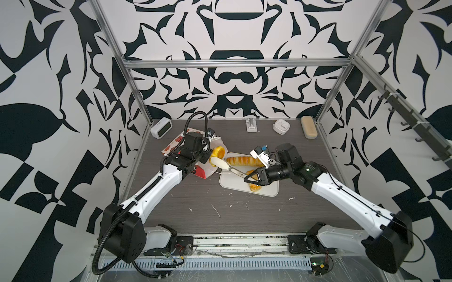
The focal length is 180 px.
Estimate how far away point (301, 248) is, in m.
0.738
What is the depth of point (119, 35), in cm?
86.2
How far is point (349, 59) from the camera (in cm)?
93.5
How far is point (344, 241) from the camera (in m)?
0.539
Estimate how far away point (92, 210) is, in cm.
27.2
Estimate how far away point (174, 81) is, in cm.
105.0
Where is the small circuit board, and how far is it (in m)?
(319, 264), 0.714 m
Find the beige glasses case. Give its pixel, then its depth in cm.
(310, 130), 112.5 cm
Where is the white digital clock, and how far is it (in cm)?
(160, 129), 108.7 cm
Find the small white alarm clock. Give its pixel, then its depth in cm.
(281, 126), 115.0 cm
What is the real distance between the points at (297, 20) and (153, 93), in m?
0.879
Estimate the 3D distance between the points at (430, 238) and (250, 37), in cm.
102.6
